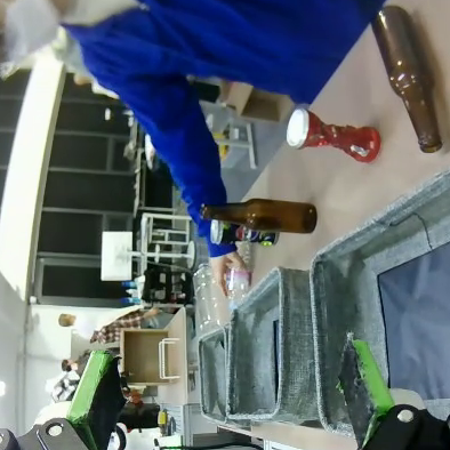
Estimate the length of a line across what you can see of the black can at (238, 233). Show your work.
Real size ≈ 14.3 cm
Opposite edges: (210, 230), (277, 239)
Size in pixels = √((277 - 210)² + (239 - 230)²) = 68 px
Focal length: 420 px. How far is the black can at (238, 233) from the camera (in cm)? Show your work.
Distance from the camera = focal length × real size / size in pixels = 420 × 14.3 / 68 = 88.3 cm
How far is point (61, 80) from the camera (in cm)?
503.7
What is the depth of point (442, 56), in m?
0.384
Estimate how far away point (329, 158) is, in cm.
65.0
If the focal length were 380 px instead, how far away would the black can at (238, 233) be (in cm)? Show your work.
Distance from the camera = focal length × real size / size in pixels = 380 × 14.3 / 68 = 79.9 cm
